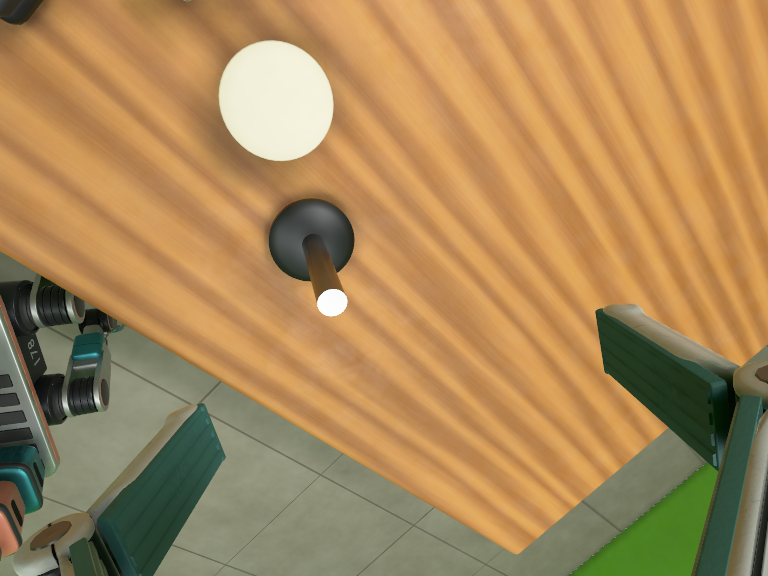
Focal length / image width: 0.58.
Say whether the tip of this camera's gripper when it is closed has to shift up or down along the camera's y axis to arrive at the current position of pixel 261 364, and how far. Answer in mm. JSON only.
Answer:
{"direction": "down", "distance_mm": 66}

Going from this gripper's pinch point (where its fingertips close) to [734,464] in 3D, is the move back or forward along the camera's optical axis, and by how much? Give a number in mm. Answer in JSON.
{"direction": "back", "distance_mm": 88}

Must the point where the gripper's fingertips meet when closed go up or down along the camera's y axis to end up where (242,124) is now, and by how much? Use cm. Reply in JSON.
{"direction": "up", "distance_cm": 18.0}

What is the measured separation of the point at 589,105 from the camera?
570 millimetres

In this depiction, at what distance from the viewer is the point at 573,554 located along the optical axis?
260.4 cm

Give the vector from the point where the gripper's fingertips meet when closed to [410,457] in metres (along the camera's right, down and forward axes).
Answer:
(0.037, 0.240, 0.577)

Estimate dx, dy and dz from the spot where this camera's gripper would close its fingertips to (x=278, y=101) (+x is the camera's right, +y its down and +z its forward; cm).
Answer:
(-9.9, -20.0, 23.3)

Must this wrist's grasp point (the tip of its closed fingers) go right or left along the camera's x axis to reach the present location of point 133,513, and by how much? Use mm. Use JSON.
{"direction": "left", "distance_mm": 73}

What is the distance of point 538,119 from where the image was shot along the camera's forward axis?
0.561m

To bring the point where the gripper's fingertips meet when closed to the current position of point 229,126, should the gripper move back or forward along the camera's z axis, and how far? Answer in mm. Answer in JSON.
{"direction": "forward", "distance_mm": 235}

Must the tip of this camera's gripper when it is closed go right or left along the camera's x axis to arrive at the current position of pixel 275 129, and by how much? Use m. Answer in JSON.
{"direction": "left", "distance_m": 0.104}

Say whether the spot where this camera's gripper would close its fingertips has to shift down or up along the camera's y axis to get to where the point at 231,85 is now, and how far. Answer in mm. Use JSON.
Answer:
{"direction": "up", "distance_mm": 208}

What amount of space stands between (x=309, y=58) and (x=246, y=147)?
0.312ft

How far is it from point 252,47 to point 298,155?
0.094 metres

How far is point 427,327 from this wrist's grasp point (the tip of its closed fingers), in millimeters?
483

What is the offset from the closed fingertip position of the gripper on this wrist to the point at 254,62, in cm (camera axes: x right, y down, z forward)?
(-11.5, -22.6, 21.6)

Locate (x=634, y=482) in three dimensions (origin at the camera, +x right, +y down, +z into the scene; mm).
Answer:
(1346, 1045, 2458)

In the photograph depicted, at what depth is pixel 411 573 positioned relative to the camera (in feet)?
7.576

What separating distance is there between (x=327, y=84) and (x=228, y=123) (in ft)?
0.309

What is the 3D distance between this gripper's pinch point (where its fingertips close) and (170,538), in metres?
0.086
